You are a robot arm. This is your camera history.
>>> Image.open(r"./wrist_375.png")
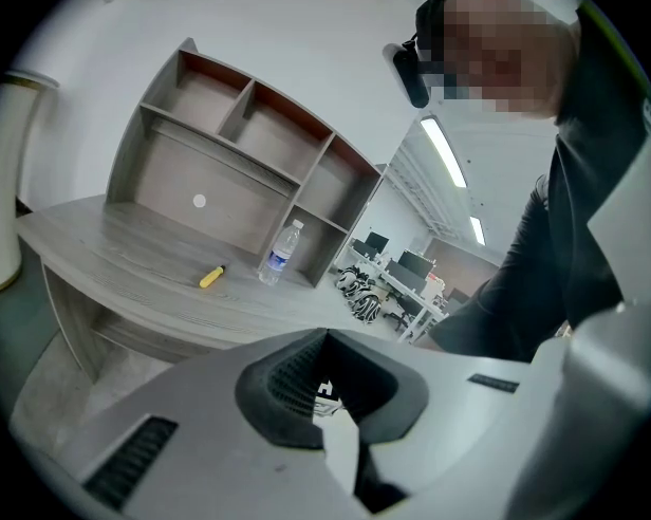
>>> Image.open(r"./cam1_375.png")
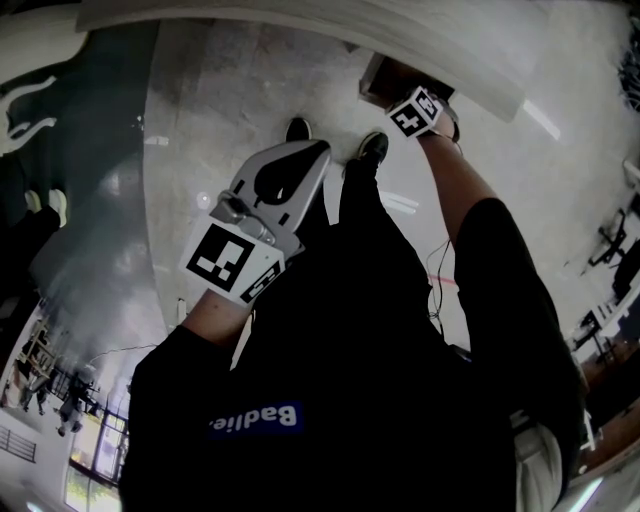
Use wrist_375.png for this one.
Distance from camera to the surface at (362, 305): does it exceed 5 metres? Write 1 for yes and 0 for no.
0
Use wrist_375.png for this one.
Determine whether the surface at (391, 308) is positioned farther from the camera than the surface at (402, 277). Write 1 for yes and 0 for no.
1
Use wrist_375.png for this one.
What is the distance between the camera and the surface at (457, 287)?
~3.60 metres
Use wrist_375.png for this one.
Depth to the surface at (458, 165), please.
~1.41 metres
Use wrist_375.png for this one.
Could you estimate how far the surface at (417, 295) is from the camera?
~2.14 metres
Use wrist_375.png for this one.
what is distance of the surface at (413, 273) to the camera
~2.33 metres
